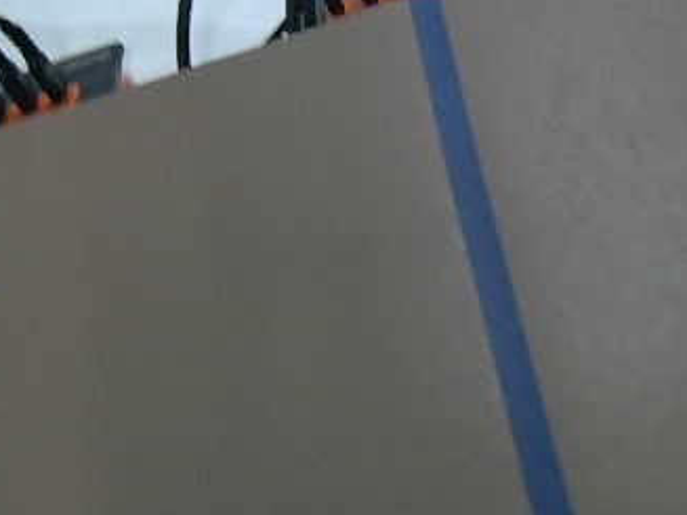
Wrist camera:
The point at (318, 146) is how far from the camera? Reply in plain English. Answer: Along the camera's viewing axis, the point at (318, 146) is 307 mm out.
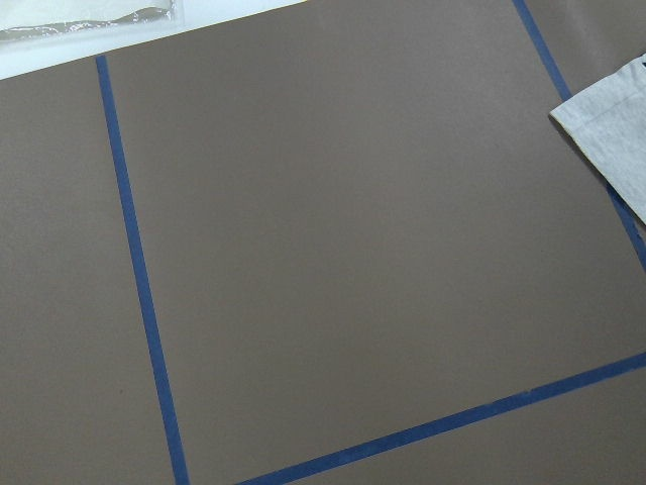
The point at (478, 268) is how far from the camera? Reply in plain English. Answer: Along the camera's viewing axis, the point at (478, 268) is 387 mm out.
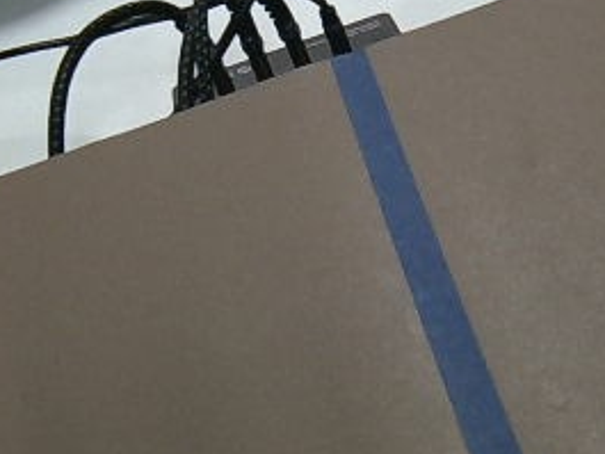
The point at (380, 103) is how far from the camera? Reply in plain English. Answer: Along the camera's viewing axis, the point at (380, 103) is 282 mm out.
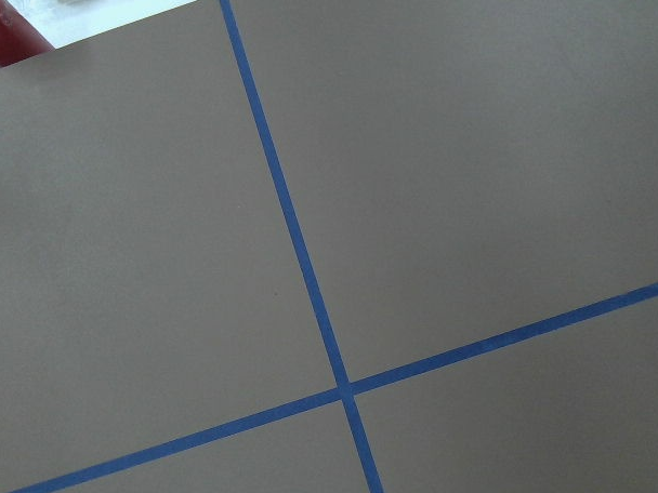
The point at (36, 480) is how far from the camera? Reply in plain English. Answer: Along the camera's viewing axis, the point at (36, 480) is 411 mm out.
